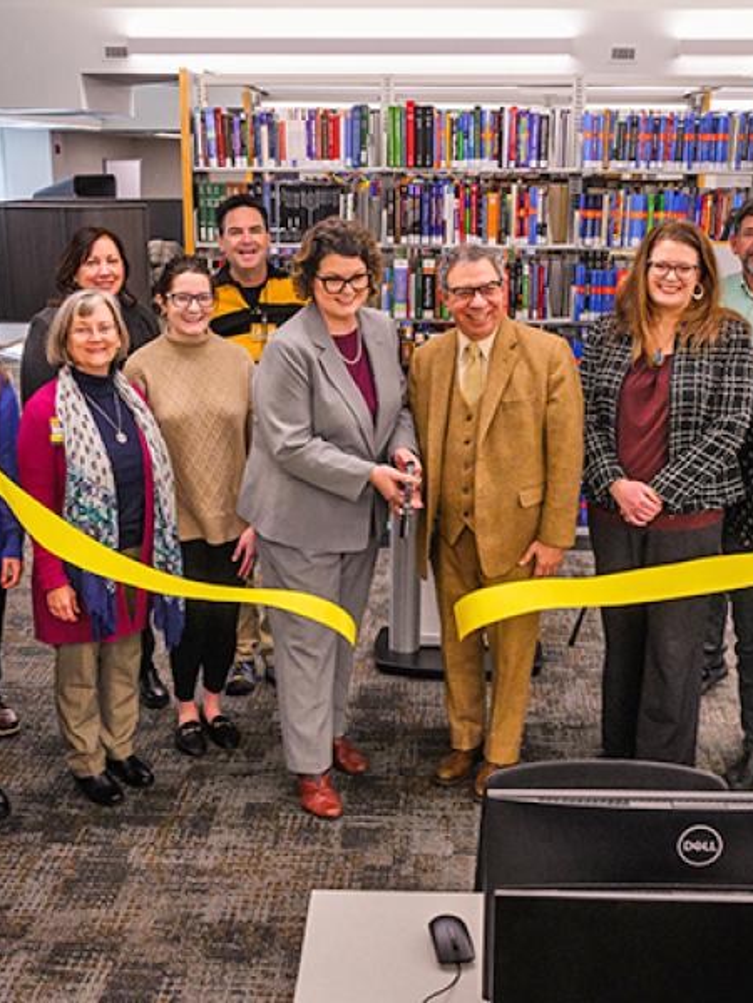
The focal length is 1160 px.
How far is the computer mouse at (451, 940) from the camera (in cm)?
179.1
